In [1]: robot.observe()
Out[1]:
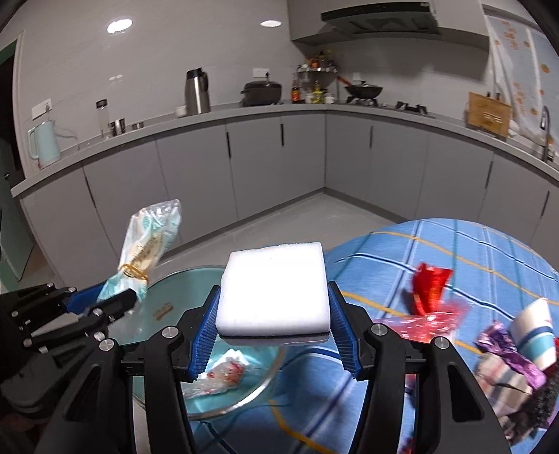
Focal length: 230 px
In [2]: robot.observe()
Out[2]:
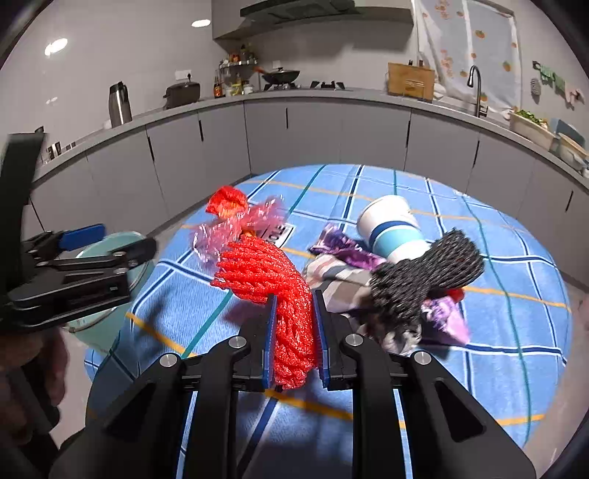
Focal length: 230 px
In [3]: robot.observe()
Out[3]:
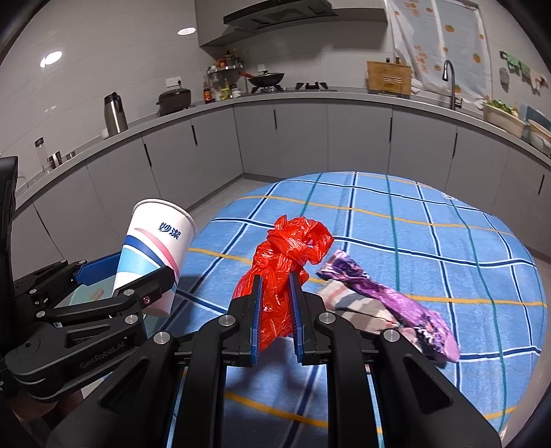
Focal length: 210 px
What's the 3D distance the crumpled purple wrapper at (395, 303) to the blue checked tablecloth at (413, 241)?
149mm
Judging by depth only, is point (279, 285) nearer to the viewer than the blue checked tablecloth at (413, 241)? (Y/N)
Y
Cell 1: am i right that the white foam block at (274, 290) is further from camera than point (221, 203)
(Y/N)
N
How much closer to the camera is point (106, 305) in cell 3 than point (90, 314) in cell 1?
23mm
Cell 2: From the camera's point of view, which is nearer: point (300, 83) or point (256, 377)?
point (256, 377)
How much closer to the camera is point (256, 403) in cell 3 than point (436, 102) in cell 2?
1087mm
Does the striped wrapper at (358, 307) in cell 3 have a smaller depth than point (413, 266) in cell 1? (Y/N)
Y
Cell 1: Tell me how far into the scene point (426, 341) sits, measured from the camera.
146mm
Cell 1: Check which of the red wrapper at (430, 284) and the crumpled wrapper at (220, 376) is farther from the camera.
the crumpled wrapper
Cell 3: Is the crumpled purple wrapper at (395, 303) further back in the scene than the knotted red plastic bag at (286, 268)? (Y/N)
Y
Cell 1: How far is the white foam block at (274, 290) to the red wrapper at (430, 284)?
172mm
